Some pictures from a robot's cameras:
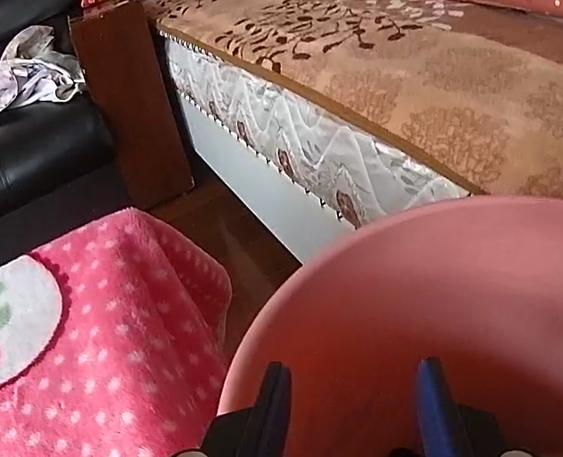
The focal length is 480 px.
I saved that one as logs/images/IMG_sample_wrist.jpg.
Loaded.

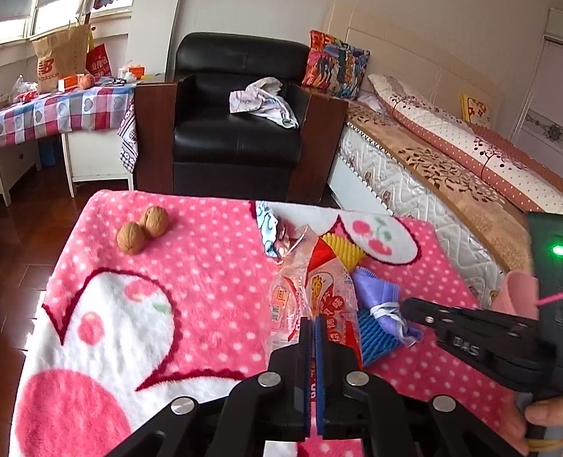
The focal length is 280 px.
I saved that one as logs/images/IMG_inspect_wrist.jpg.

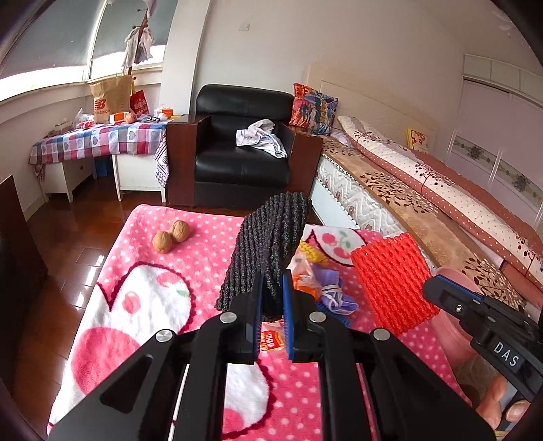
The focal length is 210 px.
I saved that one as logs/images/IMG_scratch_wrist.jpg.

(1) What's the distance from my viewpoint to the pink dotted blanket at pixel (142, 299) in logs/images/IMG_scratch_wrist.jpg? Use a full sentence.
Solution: The depth at the pink dotted blanket at pixel (142, 299) in logs/images/IMG_scratch_wrist.jpg is 8.7 inches.
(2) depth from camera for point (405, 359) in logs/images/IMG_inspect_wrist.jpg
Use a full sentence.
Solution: The range from the camera to point (405, 359) in logs/images/IMG_inspect_wrist.jpg is 9.0 inches.
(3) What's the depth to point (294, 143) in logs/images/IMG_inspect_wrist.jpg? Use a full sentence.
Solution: The range from the camera to point (294, 143) in logs/images/IMG_inspect_wrist.jpg is 46.6 inches.
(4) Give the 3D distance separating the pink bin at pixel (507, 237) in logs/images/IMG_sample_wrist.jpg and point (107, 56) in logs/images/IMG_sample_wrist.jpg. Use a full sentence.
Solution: Between the pink bin at pixel (507, 237) in logs/images/IMG_sample_wrist.jpg and point (107, 56) in logs/images/IMG_sample_wrist.jpg, the distance is 40.8 inches.
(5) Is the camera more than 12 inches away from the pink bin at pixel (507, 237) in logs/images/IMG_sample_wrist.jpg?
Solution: Nope
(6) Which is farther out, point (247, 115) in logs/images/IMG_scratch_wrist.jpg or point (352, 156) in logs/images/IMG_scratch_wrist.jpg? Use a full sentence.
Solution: Of the two, point (247, 115) in logs/images/IMG_scratch_wrist.jpg and point (352, 156) in logs/images/IMG_scratch_wrist.jpg, the farther is point (247, 115) in logs/images/IMG_scratch_wrist.jpg.
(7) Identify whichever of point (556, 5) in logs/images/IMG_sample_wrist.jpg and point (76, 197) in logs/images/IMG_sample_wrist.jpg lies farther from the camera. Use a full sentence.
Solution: Looking at point (556, 5) in logs/images/IMG_sample_wrist.jpg and point (76, 197) in logs/images/IMG_sample_wrist.jpg, the one further back is point (76, 197) in logs/images/IMG_sample_wrist.jpg.
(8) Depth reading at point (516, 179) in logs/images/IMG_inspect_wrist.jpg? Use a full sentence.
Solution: The estimated depth of point (516, 179) in logs/images/IMG_inspect_wrist.jpg from the camera is 24.6 inches.
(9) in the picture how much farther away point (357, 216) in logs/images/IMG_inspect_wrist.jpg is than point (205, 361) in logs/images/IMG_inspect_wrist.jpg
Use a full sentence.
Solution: Relative to the camera, point (357, 216) in logs/images/IMG_inspect_wrist.jpg is deeper than point (205, 361) in logs/images/IMG_inspect_wrist.jpg by 7.8 inches.
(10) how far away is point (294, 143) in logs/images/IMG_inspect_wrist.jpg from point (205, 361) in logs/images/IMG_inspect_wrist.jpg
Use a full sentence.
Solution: The distance of point (205, 361) in logs/images/IMG_inspect_wrist.jpg from point (294, 143) in logs/images/IMG_inspect_wrist.jpg is about 43.3 inches.
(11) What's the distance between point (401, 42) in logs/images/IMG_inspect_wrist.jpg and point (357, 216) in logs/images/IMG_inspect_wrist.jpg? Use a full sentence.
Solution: The distance from point (401, 42) in logs/images/IMG_inspect_wrist.jpg to point (357, 216) in logs/images/IMG_inspect_wrist.jpg is 70.5 inches.
